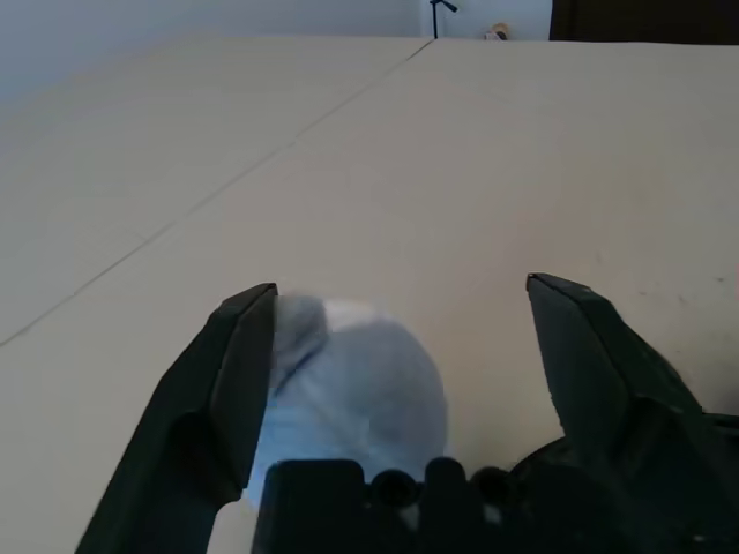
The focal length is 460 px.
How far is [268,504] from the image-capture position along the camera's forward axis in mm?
65

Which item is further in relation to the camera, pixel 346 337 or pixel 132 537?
pixel 346 337

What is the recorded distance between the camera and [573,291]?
10.9cm

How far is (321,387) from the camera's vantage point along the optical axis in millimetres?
123

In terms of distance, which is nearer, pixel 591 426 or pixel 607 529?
pixel 607 529

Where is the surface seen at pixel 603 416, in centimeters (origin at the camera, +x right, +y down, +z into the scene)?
(4.3, 2.5, 8.4)

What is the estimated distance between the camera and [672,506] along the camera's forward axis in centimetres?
7.1

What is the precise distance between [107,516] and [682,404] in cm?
8.9

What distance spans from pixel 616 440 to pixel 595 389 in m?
0.01

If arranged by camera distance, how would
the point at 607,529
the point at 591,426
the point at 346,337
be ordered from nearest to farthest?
the point at 607,529, the point at 591,426, the point at 346,337

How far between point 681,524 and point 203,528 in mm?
80

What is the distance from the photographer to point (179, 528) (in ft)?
0.24

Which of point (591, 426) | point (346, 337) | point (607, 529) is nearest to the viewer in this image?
point (607, 529)

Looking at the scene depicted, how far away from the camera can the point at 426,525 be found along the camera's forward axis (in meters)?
0.06

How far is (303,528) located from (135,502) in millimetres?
25

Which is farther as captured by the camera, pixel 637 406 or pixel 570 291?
pixel 570 291

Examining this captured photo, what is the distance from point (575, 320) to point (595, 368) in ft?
0.05

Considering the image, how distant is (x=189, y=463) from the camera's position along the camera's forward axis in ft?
0.26

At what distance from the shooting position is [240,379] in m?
0.10

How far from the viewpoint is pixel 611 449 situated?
8.1 cm

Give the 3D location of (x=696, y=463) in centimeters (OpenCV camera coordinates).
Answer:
(4.8, 2.7, 6.6)

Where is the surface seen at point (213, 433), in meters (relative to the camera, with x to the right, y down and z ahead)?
(-0.028, 0.028, 0.082)
